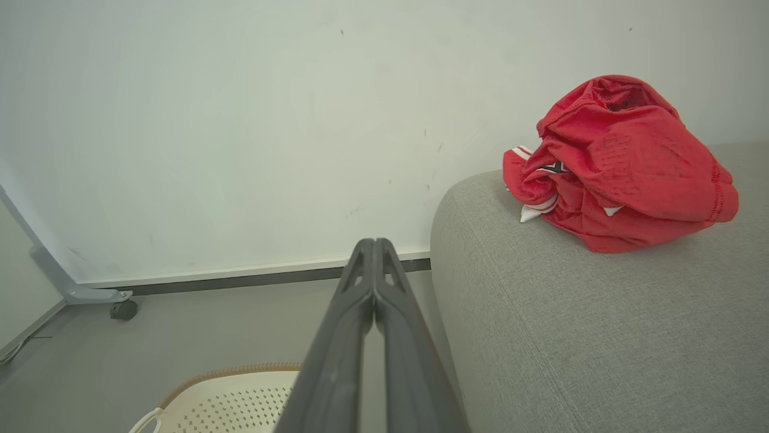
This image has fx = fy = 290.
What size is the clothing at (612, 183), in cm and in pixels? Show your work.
Actual size ≈ 17.6 cm
Endpoints: (550, 109), (663, 243)
Apparent size = sqrt((663 - 550)^2 + (243 - 109)^2) = 175 px
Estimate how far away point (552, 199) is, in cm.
34.1
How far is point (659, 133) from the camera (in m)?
0.247
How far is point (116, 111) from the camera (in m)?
0.622
